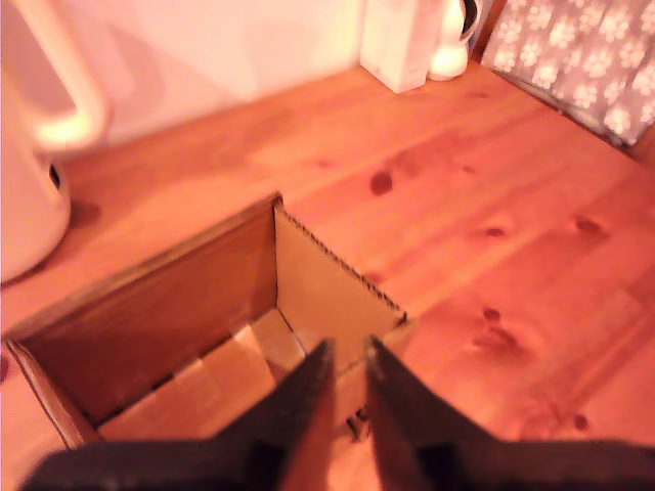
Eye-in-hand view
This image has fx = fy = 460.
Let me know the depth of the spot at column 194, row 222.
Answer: It's 47.5 cm away.
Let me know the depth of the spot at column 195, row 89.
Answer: It's 55.7 cm away.
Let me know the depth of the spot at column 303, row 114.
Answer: It's 60.5 cm away.
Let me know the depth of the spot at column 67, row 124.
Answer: It's 36.2 cm away.
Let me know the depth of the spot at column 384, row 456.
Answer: It's 9.7 cm away.
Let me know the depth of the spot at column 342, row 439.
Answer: It's 34.2 cm away.
